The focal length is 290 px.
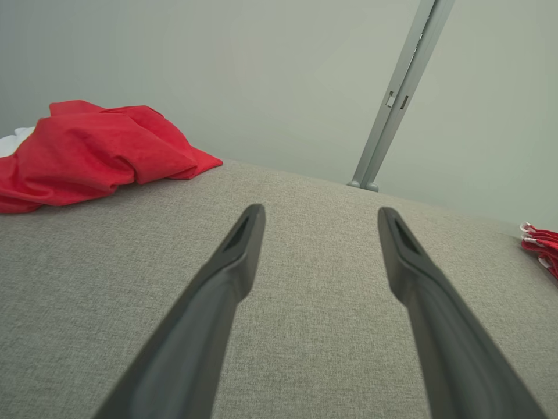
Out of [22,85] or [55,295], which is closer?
[55,295]

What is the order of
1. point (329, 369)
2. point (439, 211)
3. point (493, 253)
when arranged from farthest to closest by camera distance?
point (439, 211) > point (493, 253) > point (329, 369)

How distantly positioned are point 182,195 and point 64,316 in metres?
0.159

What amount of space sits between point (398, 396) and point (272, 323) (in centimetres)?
10.7

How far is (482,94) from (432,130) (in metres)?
0.142

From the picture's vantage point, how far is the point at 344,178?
30.14 inches

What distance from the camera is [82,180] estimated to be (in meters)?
0.270

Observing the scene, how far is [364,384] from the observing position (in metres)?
0.202

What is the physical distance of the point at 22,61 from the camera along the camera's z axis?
0.589 metres

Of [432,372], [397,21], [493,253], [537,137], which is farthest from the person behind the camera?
[537,137]

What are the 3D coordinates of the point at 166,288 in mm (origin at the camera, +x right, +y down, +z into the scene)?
(-88, 62, 234)

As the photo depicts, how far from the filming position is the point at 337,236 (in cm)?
32.9

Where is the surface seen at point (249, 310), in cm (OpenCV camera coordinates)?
(-2.3, 8.1, 23.2)

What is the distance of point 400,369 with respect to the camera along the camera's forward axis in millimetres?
214

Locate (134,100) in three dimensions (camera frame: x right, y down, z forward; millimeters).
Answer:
(-311, -237, 635)

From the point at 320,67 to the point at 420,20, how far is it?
23.4 centimetres

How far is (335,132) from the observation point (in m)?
0.686

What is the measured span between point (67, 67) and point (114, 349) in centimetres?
64.0

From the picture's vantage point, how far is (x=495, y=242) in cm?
40.0

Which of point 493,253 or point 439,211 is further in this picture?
point 439,211

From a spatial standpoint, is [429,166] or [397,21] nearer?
[397,21]

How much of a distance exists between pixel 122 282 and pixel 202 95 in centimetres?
50.4

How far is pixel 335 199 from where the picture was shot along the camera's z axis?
0.405 m
